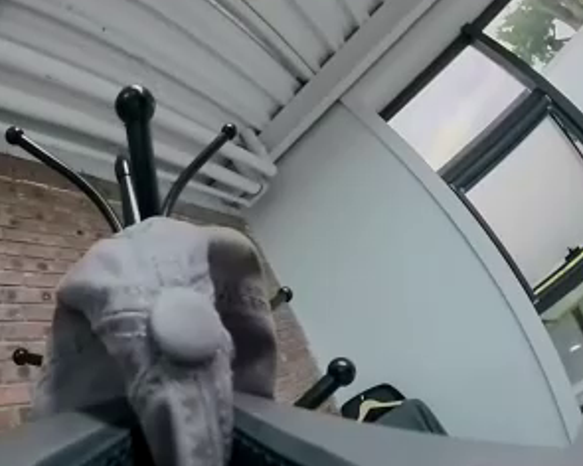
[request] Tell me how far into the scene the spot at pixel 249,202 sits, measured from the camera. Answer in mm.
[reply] 2017 millimetres
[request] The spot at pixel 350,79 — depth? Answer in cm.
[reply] 188.9 centimetres
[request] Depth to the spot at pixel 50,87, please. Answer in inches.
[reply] 34.9 inches
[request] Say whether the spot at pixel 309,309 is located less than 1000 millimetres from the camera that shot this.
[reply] No
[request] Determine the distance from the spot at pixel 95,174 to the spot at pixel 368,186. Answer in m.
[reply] 1.490 metres
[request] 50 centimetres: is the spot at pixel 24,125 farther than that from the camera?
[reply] Yes
